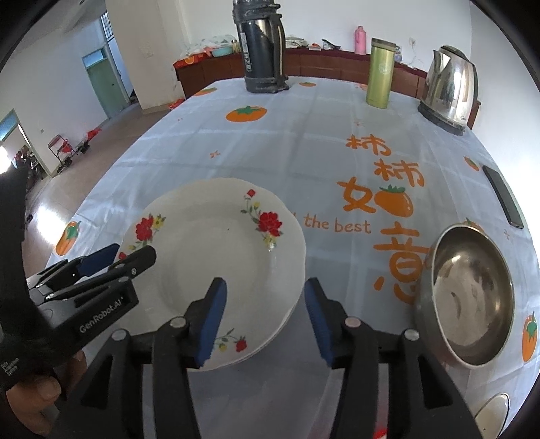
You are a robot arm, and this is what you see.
Along the camera's viewing axis, the point at (253, 297) is 16.0 cm out.
The point at (401, 192) lies at roughly 22.4 cm from the camera.
The distance from the camera to the point at (221, 221) is 20.5 cm.
From the viewpoint of this photo, the point at (159, 73) is 224.4 cm away.
Seen from the camera, the point at (367, 148) lies at a depth of 28.2 cm.
